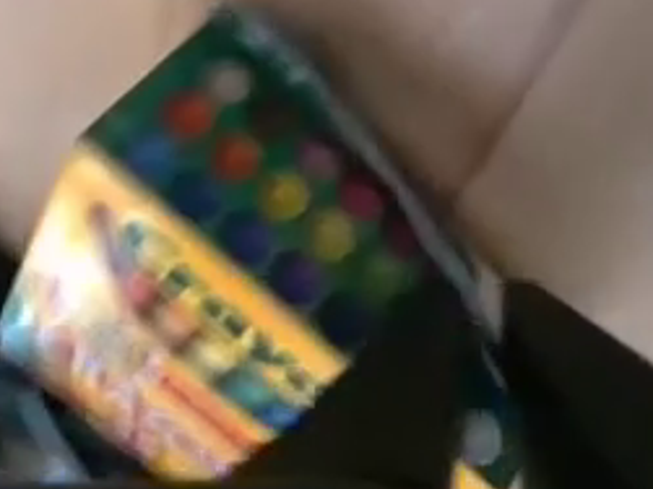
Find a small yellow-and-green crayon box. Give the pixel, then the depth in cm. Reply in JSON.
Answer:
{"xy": [227, 264], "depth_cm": 10.6}

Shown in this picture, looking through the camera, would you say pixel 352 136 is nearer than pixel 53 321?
Yes

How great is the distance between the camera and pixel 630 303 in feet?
0.366

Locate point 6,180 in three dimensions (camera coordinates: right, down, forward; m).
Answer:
(-0.067, -0.014, 0.184)

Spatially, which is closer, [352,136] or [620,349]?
[620,349]

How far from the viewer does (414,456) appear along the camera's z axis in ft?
0.213

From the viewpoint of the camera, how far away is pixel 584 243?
0.354 feet

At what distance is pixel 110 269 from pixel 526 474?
6.0 cm

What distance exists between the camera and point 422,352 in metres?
0.083

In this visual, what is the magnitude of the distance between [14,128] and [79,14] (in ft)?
0.145

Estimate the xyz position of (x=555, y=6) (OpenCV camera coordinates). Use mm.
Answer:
(24, -25, 85)

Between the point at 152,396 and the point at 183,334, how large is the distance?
0.061 feet

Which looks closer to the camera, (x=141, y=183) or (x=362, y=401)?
(x=362, y=401)

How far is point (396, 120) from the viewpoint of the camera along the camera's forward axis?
0.360ft

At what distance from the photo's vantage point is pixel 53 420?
0.747 feet

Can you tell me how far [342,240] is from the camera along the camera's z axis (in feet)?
0.358

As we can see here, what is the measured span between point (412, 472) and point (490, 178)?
54 mm

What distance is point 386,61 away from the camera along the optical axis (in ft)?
0.339
